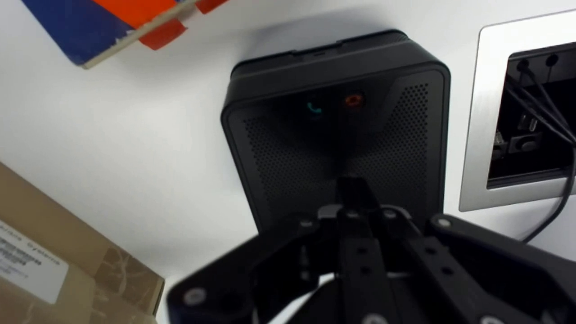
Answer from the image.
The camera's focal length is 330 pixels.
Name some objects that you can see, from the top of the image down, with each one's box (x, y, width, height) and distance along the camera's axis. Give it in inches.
1. blue and orange box: [22, 0, 205, 68]; 6.4 in
2. brown cardboard box: [0, 164, 164, 160]; 10.3 in

